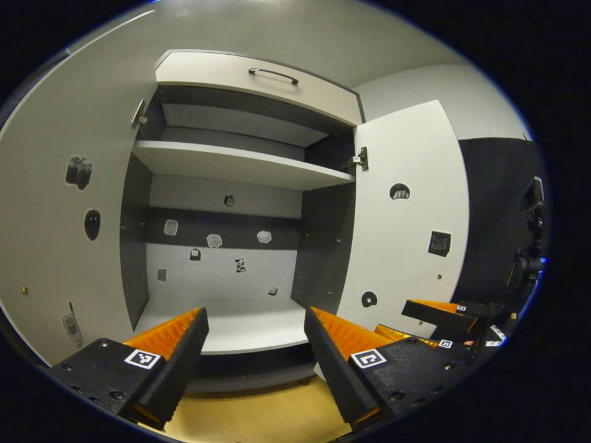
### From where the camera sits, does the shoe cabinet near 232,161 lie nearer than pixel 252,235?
Yes.

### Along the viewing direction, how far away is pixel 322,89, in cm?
36.7 cm.

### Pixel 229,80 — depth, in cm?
26.6 cm.

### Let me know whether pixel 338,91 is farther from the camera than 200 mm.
Yes.

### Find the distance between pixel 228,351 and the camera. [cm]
29.4 cm.

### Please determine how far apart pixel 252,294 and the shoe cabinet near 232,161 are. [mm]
486 mm.

